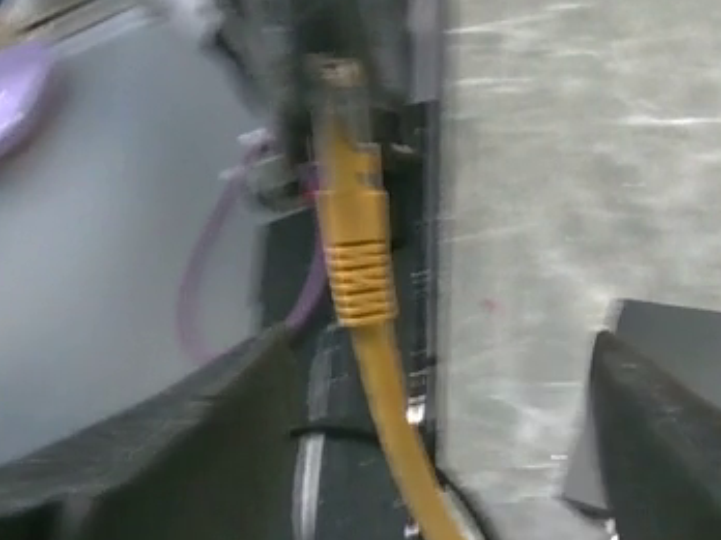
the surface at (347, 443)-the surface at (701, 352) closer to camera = the surface at (701, 352)
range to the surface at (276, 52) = 12 cm
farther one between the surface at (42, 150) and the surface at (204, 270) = the surface at (42, 150)
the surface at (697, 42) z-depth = 46 cm
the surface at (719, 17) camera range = 46 cm
